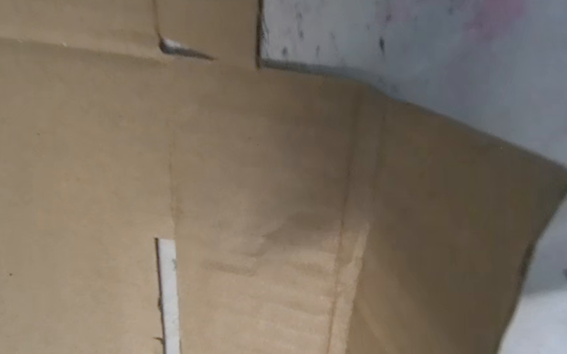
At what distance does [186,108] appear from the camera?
121mm

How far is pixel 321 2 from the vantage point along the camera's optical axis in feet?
0.34

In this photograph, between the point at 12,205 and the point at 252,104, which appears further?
the point at 12,205

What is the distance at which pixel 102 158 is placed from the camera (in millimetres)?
134

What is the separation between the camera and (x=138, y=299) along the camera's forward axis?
0.15 metres

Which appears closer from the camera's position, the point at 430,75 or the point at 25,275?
the point at 430,75

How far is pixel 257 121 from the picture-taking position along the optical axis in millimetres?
116

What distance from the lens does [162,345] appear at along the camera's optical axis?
0.15 meters

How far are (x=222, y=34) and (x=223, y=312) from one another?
0.255ft

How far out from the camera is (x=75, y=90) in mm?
129

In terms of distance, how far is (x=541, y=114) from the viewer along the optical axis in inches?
3.77

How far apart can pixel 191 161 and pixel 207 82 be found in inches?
0.84

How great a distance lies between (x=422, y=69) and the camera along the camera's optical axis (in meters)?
0.10

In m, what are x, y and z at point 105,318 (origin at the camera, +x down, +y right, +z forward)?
(0.047, -0.061, 0.154)

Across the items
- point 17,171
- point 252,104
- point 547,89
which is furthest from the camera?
point 17,171

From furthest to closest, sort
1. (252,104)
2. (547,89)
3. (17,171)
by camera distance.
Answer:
(17,171) > (252,104) > (547,89)

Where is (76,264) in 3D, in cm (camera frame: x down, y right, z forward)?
(2.8, -6.8, 14.9)

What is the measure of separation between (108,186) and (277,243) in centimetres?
5.4

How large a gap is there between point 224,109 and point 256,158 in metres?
0.01

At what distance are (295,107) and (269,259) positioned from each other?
0.04 m

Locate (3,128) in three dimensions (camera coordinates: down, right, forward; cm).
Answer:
(-1.3, -8.4, 14.1)

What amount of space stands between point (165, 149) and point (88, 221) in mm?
38

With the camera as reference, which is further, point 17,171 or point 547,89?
point 17,171
